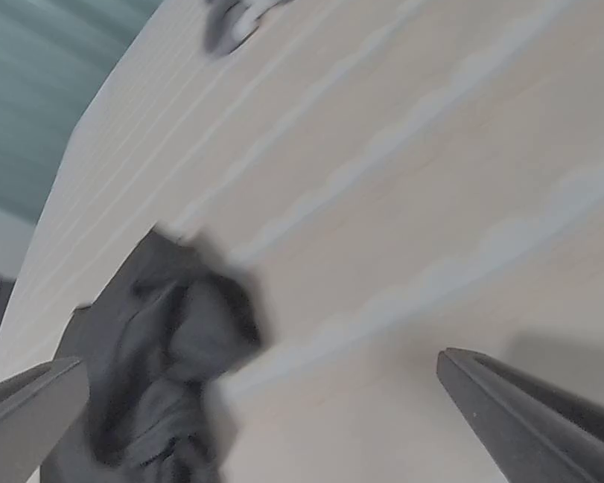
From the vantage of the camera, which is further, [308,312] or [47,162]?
[47,162]

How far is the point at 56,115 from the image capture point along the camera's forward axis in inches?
66.95

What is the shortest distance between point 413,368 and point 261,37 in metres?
0.326

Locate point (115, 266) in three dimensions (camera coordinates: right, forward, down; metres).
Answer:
(-0.207, 0.407, 0.033)

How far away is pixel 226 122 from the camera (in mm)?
329

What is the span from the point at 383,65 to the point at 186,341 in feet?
0.644

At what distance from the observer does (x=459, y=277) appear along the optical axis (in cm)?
14.3

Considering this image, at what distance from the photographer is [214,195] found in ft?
0.975

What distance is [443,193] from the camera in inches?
6.22

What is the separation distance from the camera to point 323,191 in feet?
0.695

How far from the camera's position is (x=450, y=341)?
13.8cm

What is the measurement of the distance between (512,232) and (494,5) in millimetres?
115

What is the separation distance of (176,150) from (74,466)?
0.317 meters

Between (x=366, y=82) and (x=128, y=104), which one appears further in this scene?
(x=128, y=104)

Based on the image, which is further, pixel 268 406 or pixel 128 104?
pixel 128 104

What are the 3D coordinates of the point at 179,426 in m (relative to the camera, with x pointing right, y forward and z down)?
(-0.065, 0.204, 0.105)

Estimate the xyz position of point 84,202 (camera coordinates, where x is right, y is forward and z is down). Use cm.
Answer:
(-40.8, 65.9, -6.4)

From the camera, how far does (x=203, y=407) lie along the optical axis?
0.718 ft

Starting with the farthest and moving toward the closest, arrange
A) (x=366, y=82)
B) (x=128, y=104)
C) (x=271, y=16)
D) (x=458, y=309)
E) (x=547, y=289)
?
(x=128, y=104), (x=271, y=16), (x=366, y=82), (x=458, y=309), (x=547, y=289)

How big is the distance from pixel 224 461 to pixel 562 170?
0.204m

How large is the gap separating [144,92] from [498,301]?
2.309 feet

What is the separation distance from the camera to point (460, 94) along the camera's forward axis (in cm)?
16.4

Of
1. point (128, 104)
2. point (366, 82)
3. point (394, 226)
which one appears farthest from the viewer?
point (128, 104)
